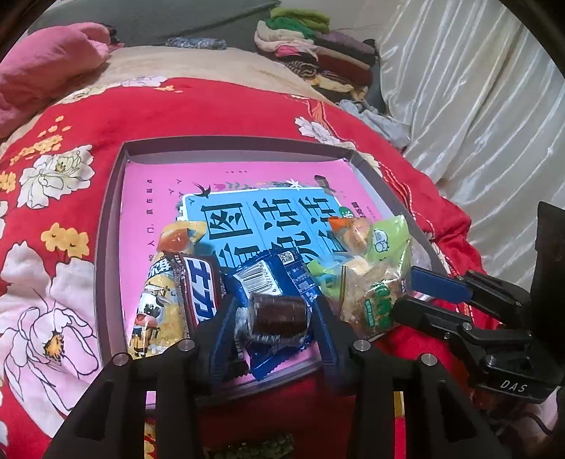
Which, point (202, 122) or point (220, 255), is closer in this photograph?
point (220, 255)

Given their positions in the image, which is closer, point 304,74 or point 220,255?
point 220,255

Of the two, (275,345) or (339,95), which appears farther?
(339,95)

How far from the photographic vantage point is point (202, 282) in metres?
0.12

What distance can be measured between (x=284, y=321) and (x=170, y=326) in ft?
0.20

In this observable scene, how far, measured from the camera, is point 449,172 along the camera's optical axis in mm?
1206

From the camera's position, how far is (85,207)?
0.443ft

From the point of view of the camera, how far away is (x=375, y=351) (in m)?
0.07

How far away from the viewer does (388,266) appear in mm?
138

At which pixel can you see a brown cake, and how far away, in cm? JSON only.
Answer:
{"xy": [279, 314], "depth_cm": 10.7}

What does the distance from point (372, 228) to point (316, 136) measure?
0.27 meters

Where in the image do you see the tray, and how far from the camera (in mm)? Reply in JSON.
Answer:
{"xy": [108, 226], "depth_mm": 129}

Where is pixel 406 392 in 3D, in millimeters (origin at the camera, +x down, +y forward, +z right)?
(60, 60, 47)

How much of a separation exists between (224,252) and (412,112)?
1.80 meters

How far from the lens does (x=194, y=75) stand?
50.7 centimetres

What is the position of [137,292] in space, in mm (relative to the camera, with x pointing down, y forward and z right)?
(41, 126, -97)

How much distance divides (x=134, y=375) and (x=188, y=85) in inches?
21.01

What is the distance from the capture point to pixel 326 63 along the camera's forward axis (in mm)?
1341

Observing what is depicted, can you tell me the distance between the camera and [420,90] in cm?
121.7
